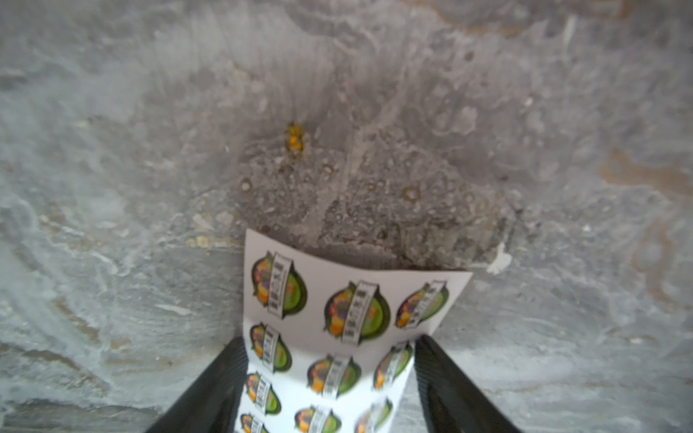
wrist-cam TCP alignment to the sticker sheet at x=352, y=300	right by 6 millimetres, up by 33 millimetres
